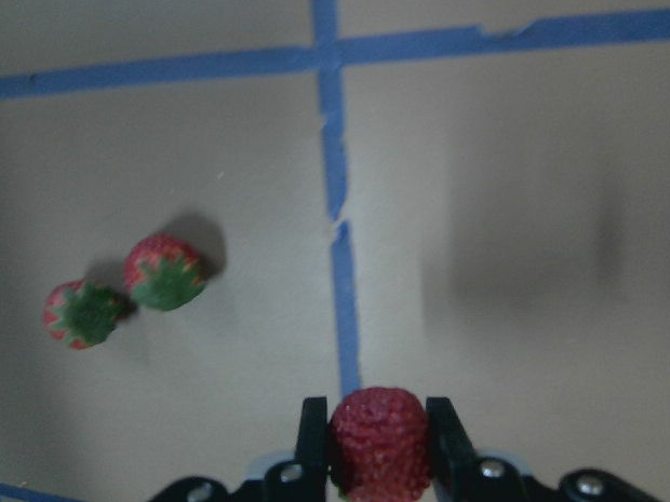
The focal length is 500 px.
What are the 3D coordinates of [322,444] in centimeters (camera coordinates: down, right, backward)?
(5.0, -0.3, -13.0)

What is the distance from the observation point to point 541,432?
0.659 ft

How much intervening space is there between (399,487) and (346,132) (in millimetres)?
123

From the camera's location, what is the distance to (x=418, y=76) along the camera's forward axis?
178mm

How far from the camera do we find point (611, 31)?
158 mm

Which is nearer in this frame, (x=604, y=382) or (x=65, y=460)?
(x=604, y=382)

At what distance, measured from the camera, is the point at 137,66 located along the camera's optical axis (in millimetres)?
207

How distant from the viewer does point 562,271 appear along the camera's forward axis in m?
0.18

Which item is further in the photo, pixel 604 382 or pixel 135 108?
pixel 135 108

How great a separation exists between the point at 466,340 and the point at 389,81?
0.341 feet

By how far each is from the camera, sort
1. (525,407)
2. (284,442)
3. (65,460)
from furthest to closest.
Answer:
(65,460)
(284,442)
(525,407)

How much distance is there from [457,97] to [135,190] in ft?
0.47

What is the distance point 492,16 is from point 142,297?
16.7 centimetres

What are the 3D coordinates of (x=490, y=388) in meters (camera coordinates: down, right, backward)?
(0.055, 0.063, -0.202)

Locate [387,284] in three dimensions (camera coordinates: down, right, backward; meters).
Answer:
(0.013, 0.021, -0.202)

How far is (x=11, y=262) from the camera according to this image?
257mm

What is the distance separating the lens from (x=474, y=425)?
0.684 feet

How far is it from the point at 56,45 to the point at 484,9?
0.578ft

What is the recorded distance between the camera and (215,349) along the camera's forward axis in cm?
23.5

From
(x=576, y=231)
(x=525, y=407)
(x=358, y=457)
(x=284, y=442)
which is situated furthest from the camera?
(x=284, y=442)

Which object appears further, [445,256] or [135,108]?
[135,108]

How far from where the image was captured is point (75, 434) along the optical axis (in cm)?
27.9

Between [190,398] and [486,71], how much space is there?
19.7 cm
